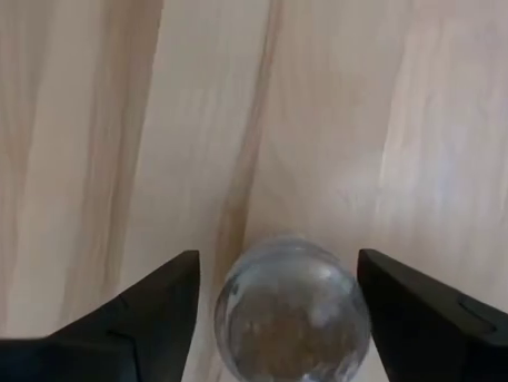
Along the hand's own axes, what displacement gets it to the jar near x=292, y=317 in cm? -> Right: 0.2cm; down: 0.1cm; back: 2.4cm.
